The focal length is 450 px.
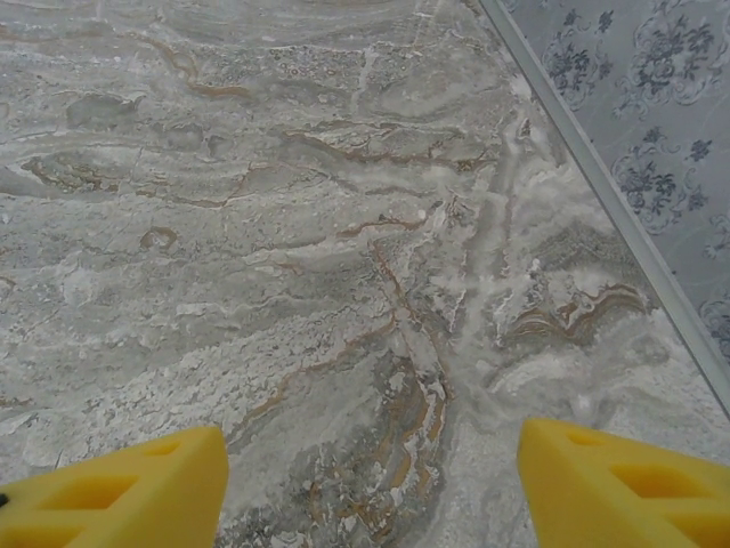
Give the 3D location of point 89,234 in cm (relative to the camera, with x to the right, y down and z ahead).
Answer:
(-11.9, -1.7, 18.9)

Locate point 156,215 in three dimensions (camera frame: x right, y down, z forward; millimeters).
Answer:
(-94, -27, 199)

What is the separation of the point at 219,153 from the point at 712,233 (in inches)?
11.45

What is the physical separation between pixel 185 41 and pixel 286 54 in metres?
0.056

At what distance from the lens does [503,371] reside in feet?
0.656

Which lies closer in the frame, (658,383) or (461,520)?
(461,520)

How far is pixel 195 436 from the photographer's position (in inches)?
3.30

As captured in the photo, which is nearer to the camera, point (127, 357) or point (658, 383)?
point (127, 357)

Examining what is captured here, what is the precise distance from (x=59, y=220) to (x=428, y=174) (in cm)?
17.5

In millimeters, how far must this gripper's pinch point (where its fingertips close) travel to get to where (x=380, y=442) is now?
90

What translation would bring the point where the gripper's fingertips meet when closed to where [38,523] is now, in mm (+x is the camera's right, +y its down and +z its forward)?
(-44, -2, -35)

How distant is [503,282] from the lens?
220mm

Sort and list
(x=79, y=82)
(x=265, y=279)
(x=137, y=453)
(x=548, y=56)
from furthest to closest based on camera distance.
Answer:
(x=548, y=56)
(x=79, y=82)
(x=265, y=279)
(x=137, y=453)

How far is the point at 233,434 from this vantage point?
0.168 meters

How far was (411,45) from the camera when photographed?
28.0 cm

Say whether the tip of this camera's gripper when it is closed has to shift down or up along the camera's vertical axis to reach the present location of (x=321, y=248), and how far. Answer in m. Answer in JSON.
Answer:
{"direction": "up", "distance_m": 0.048}

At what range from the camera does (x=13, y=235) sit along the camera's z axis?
0.599 ft

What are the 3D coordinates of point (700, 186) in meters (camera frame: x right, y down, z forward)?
(0.206, -0.054, 0.271)

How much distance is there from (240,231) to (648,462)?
0.175 m

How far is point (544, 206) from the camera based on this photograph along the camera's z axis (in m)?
0.246

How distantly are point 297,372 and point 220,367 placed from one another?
30 mm

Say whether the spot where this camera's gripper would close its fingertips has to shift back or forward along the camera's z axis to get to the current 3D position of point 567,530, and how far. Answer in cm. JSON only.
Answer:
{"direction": "back", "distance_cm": 2.0}

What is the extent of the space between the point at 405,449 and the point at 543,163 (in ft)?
0.592

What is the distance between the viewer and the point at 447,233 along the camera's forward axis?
22.5cm

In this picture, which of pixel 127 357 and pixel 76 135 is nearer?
pixel 127 357

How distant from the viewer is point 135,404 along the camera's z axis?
0.544 ft

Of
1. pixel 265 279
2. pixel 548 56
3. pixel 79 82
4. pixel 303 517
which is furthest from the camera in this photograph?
pixel 548 56
